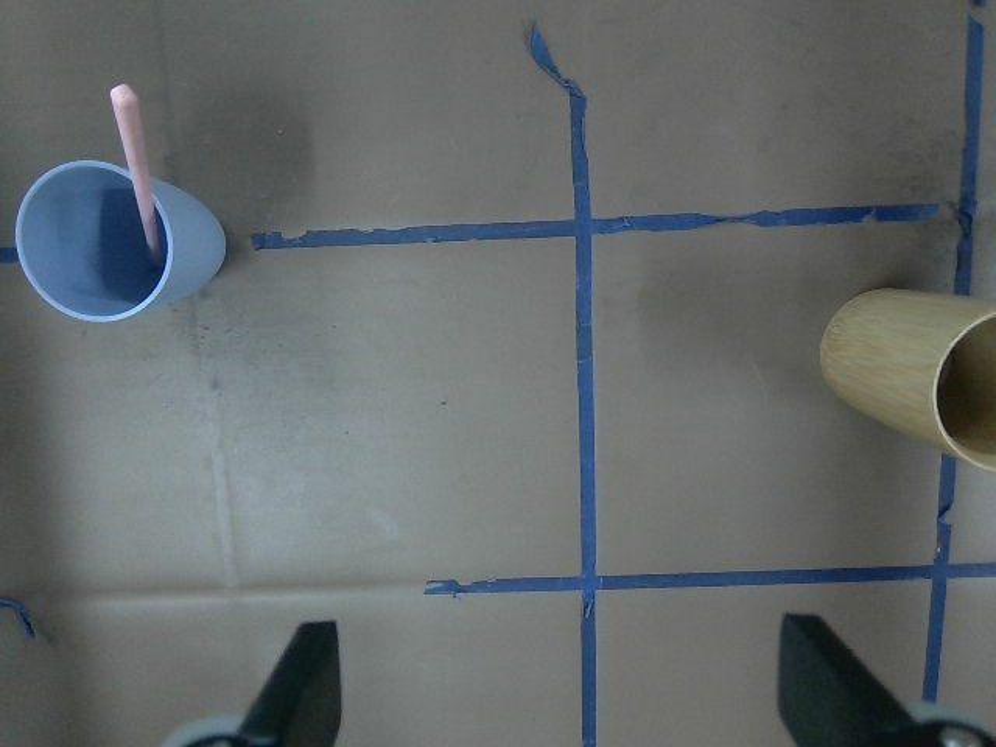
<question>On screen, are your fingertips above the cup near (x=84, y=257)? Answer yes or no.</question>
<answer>No</answer>
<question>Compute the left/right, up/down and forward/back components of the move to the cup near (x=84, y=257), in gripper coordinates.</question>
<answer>247 mm to the left, 101 mm up, 255 mm forward</answer>
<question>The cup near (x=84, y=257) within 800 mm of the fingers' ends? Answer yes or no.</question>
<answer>Yes</answer>
